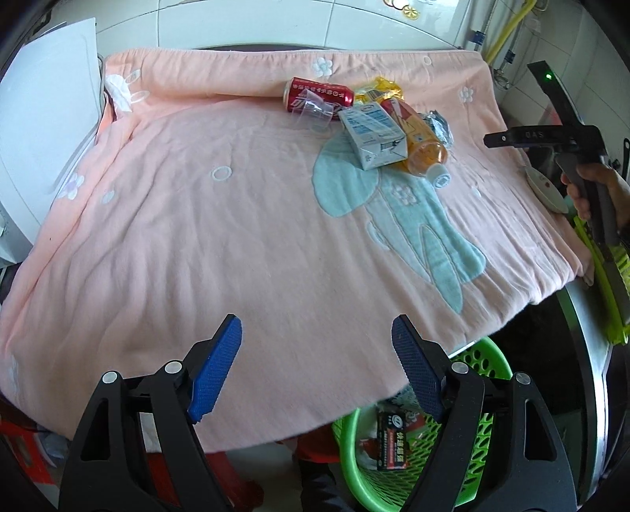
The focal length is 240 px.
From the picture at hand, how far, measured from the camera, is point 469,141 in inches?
18.16

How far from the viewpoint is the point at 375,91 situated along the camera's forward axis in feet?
1.14

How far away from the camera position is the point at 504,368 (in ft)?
0.79

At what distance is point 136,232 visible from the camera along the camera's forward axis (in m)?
0.19

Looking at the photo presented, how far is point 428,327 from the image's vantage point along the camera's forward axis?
0.18 m

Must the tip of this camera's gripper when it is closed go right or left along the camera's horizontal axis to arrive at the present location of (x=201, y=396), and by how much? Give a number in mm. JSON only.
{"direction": "left", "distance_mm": 39}

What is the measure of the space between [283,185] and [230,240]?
0.09m

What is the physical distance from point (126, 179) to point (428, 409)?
34.8cm

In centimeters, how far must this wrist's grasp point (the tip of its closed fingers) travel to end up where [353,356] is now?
5.2

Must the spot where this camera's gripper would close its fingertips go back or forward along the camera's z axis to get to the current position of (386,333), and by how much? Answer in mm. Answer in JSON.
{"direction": "forward", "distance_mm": 42}

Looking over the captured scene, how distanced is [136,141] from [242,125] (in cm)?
17.0

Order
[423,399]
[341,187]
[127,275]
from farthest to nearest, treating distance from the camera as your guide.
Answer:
[341,187], [127,275], [423,399]

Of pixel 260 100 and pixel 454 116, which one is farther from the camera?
pixel 454 116

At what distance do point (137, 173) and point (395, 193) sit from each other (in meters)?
0.33

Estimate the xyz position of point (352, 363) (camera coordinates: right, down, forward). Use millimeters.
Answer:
(24, 75, 154)

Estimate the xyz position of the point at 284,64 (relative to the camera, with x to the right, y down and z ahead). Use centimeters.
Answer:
(-6.0, -34.6, 34.1)

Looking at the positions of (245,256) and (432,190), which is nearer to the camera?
(245,256)

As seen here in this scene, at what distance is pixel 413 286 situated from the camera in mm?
209

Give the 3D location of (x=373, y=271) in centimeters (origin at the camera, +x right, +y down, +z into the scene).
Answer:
(5.0, 1.5, 21.1)

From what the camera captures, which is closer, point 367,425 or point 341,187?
point 341,187

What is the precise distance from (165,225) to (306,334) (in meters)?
0.16

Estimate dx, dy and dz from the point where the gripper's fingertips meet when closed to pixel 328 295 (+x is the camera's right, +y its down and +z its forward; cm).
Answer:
(0.9, -0.3, 5.9)

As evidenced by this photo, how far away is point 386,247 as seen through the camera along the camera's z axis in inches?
9.20

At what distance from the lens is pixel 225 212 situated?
0.723 ft

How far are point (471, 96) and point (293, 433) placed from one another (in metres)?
0.70

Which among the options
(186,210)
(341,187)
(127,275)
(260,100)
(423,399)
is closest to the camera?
(423,399)

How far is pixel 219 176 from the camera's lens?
0.809 feet
